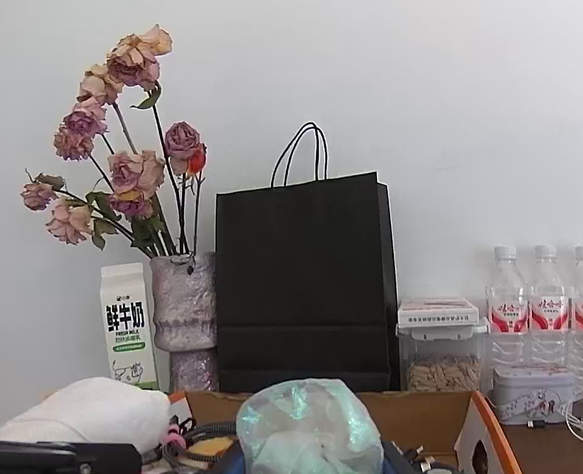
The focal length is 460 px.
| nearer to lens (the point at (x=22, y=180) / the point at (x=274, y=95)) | the point at (x=274, y=95) |
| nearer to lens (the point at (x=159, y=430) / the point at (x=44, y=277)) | the point at (x=159, y=430) |
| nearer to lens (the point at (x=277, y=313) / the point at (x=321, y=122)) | the point at (x=277, y=313) |
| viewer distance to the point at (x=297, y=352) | 0.619 m |
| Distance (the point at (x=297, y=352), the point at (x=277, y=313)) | 0.061 m |
